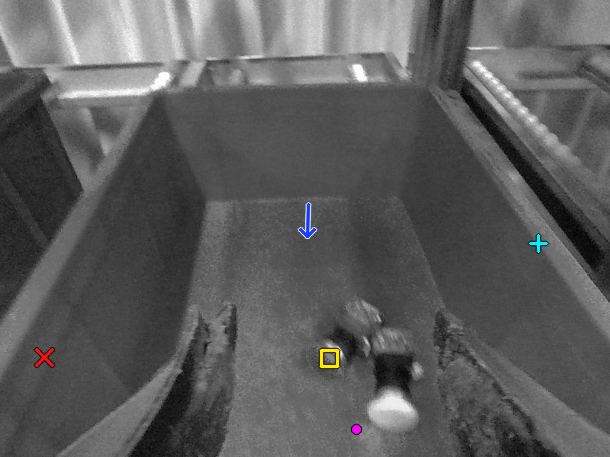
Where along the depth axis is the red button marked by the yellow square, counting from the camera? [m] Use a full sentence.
Along the camera's viewing axis, the red button marked by the yellow square is 0.349 m out.
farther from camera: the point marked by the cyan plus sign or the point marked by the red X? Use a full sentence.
When the point marked by the cyan plus sign and the point marked by the red X are compared by camera distance, the farther is the point marked by the cyan plus sign.
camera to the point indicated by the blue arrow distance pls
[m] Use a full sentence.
The camera is separated from the point indicated by the blue arrow by 0.525 m.
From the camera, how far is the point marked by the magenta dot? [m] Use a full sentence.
Seen from the camera, the point marked by the magenta dot lies at a depth of 0.328 m.
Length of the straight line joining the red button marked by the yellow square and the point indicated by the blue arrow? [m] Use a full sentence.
The direct distance between the red button marked by the yellow square and the point indicated by the blue arrow works out to 0.209 m.
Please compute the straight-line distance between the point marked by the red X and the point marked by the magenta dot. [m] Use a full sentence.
The actual distance between the point marked by the red X and the point marked by the magenta dot is close to 0.246 m.
